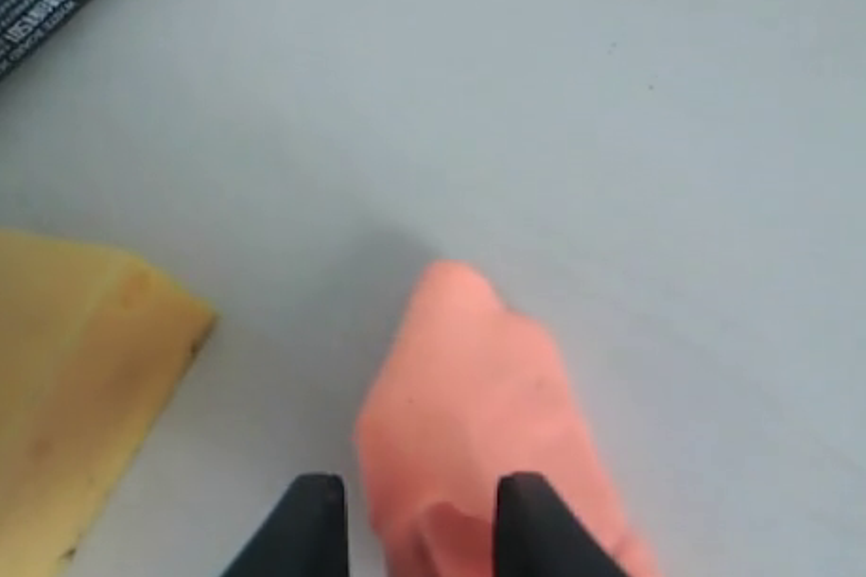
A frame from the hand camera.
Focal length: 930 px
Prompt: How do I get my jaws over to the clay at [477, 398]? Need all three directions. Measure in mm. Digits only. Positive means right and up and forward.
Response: [9, 5, 31]

